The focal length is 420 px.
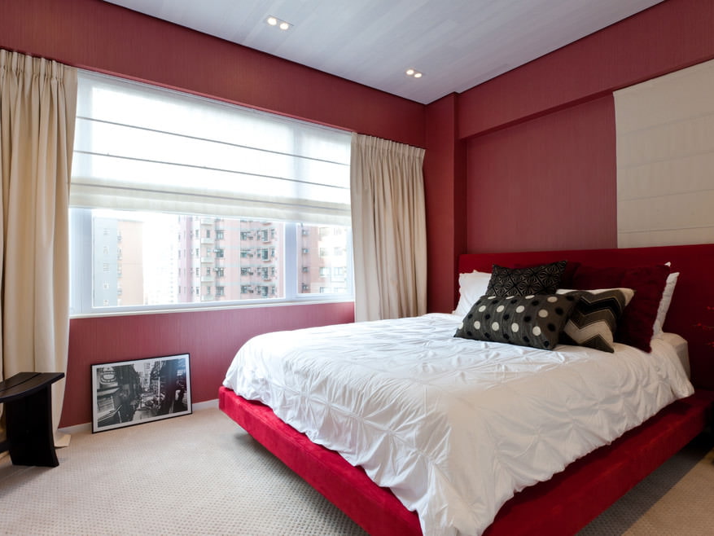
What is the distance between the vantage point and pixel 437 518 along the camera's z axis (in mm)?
1160

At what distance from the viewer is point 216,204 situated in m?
3.20

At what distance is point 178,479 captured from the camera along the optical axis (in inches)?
82.8

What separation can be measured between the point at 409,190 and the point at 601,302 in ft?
7.60

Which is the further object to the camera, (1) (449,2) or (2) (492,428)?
(1) (449,2)

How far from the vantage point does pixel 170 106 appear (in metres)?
3.05

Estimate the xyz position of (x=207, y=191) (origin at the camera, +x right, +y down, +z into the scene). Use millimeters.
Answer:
(-1133, -583, 3172)

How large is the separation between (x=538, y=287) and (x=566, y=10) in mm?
1819

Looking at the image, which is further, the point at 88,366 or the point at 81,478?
the point at 88,366

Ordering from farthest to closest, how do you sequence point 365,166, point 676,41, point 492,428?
point 365,166, point 676,41, point 492,428

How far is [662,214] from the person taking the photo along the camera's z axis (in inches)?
107

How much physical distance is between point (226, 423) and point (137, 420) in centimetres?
60

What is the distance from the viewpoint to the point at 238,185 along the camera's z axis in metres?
3.30

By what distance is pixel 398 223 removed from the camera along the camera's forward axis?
4080mm

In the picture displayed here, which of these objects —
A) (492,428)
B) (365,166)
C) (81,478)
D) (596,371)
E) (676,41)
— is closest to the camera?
(492,428)

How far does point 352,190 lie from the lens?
3.80m

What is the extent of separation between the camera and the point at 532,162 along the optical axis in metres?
3.55

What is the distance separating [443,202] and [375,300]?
120 centimetres

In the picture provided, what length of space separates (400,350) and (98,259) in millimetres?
2164

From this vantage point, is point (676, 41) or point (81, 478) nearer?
point (81, 478)

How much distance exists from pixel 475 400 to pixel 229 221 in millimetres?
2572

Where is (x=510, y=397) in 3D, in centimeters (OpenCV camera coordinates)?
(53, 44, 142)

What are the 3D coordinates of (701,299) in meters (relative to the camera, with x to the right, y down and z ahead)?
(2.06, 0.19, 2.46)
